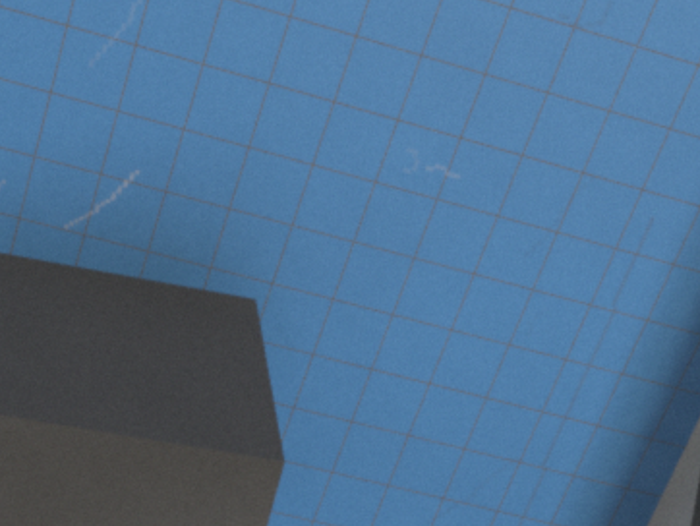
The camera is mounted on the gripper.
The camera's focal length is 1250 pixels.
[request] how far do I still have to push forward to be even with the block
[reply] 2.7cm
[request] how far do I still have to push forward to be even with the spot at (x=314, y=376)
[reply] 7.2cm
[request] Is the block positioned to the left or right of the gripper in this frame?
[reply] Left
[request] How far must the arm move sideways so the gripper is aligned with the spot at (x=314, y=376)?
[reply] Right by 1.7cm
